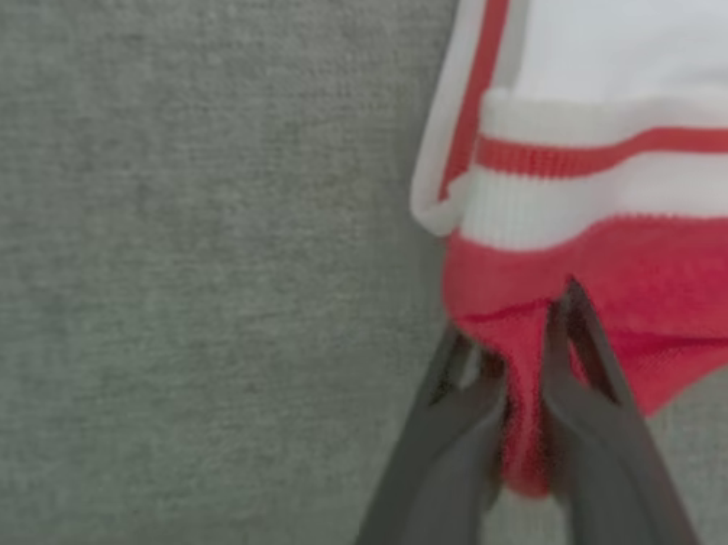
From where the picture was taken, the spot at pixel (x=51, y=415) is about 12.3 cm away.
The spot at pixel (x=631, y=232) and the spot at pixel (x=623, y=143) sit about 1.6 cm from each other.
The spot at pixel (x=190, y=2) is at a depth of 11.4 cm.
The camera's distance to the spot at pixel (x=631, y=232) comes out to 11.2 cm.
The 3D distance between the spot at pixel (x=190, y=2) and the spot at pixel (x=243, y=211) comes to 3.2 cm.
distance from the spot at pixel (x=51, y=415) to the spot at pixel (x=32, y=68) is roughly 5.2 cm
